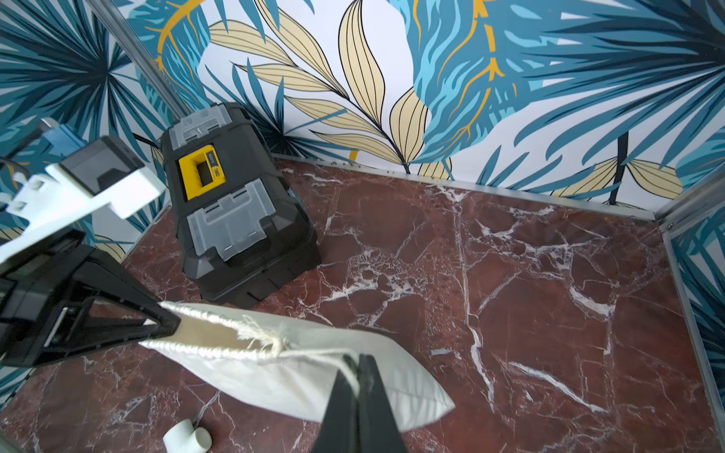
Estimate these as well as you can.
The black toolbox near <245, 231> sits 39.0cm from the camera.
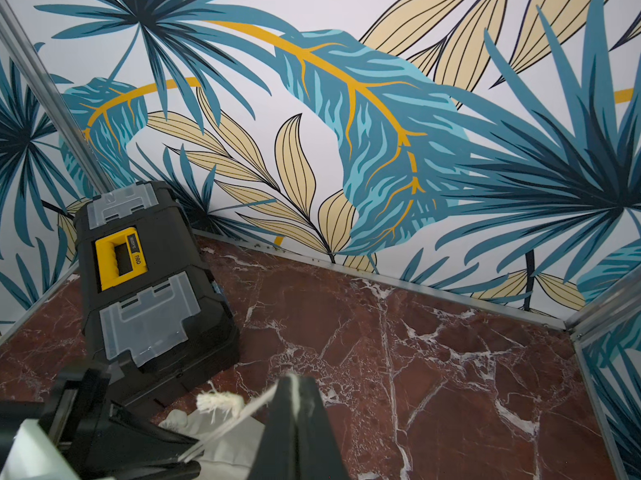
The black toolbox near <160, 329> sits 40.0cm from the camera.
